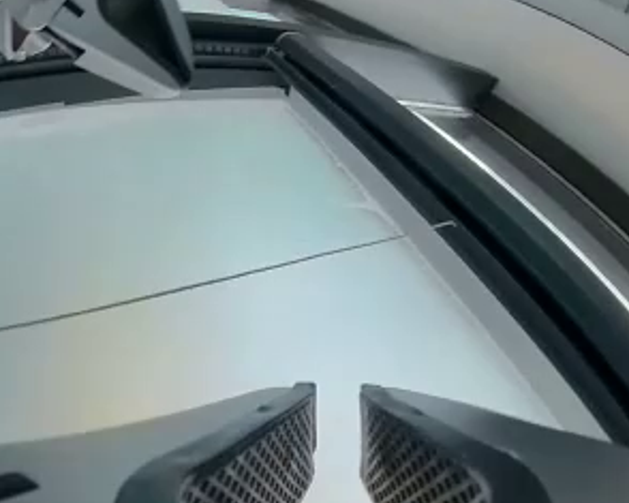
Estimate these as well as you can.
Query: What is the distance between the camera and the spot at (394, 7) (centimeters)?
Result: Roughly 109.8 centimeters from the viewpoint.
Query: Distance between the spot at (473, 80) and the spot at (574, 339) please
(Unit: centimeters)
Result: ~87.4 centimeters
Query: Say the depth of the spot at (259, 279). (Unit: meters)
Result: Approximately 0.275 meters.
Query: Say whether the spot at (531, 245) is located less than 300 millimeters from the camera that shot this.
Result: yep
